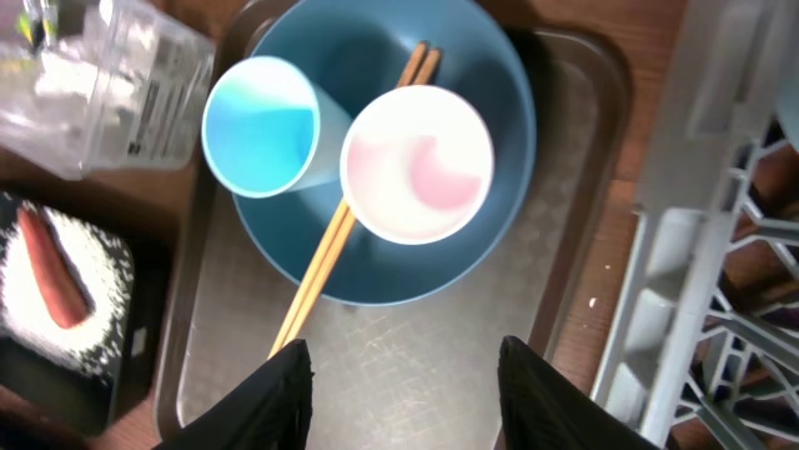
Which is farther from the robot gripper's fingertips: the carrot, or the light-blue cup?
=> carrot
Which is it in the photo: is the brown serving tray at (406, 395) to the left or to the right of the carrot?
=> right
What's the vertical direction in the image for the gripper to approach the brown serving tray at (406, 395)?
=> down
